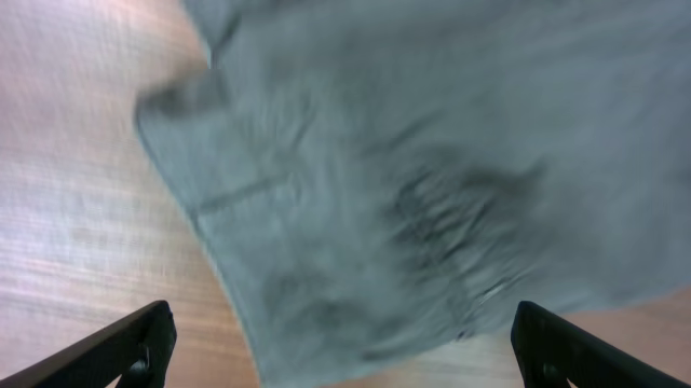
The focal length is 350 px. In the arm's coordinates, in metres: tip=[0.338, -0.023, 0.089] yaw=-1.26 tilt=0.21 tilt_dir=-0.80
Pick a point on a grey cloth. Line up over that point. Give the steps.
Grey cloth: at (418, 151)
Spot straight below the gripper: (308, 191)
Gap right in the picture ≈ 0.061 m
Gap up in the picture ≈ 0.020 m
Picture right, in the arm's axes = (cos(yaw), sin(yaw)) = (cos(-1.26), sin(-1.26)) = (0.306, -0.952)
Picture up, in the arm's axes = (-sin(yaw), cos(yaw)) = (0.952, 0.306)
Move = gap right × picture right + gap up × picture up = 0.061 × (0.306, -0.952) + 0.020 × (0.952, 0.306) = (0.038, -0.052) m
Goal = tip + move = (0.338, -0.023) + (0.038, -0.052) = (0.376, -0.075) m
Distance to move = √(0.038² + (-0.052)²) = 0.064 m
Lined up before moving (within 0.02 m)? 0.064 ≥ 0.02, so no
